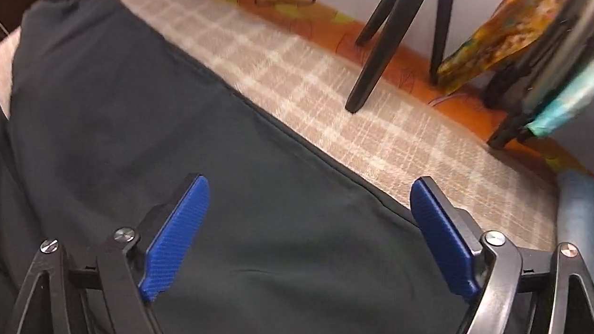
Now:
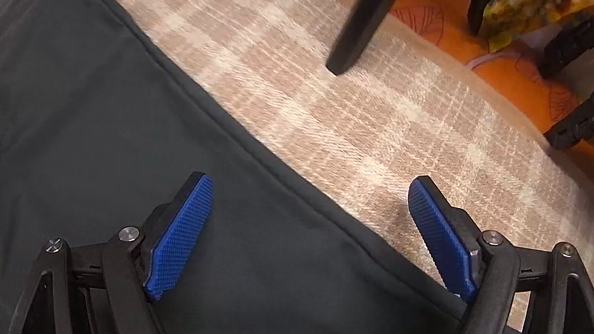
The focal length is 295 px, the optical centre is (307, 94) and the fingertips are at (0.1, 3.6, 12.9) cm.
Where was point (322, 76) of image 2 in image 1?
[344, 114]
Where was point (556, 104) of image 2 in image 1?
[497, 123]
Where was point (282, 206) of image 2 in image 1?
[334, 179]
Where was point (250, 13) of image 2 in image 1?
[297, 77]
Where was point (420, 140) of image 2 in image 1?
[402, 146]
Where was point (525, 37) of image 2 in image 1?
[471, 81]
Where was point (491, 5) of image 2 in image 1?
[442, 65]
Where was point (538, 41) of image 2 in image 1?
[482, 83]
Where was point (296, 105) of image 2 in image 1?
[332, 130]
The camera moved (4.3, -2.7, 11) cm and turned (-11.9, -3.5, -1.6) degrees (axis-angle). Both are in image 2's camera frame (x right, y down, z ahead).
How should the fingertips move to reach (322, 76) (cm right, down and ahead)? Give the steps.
Match in image 1: (344, 114)
Lens distortion: small
Without the rotation = (344, 114) rotated by (11.9, 3.5, 1.6) degrees = (363, 54)
Disparity in x = 363 - 322 = 41 px
Pixels from centre = 363 - 307 = 56 px
Depth = (focal length * move right - pixels from centre * move ahead) / disparity = (295 * 4.3 - 56 * 11) / 41 = (1268.5 - 616) / 41 = 652.5 / 41 = 15.9 cm
Right of the camera = (x - centre x) * depth / focal length = (322 - 307) * 15.9 / 295 = 0.8 cm
Down from the camera = (y - centre y) * depth / focal length = (76 - 94) * 15.9 / 295 = -1.0 cm
From the fingertips = (right, down, depth) - fingertips = (0.8, -1.0, 15.9) - (0.1, 3.6, 12.9) = (0.7, -4.6, 3.0) cm
If I closed now, would that point be between the fingertips? no
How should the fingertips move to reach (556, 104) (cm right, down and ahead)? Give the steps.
Match in image 1: (497, 123)
Lens distortion: too large to triangulate
Depth by eye ~ 16.9 cm
Right of the camera ~ 19.6 cm
Down from the camera ~ 0.8 cm
From the fingertips = (right, down, depth) - fingertips = (19.6, 0.8, 16.9) - (0.1, 3.6, 12.9) = (19.5, -2.8, 4.0) cm
If I closed now, would that point be between the fingertips? no
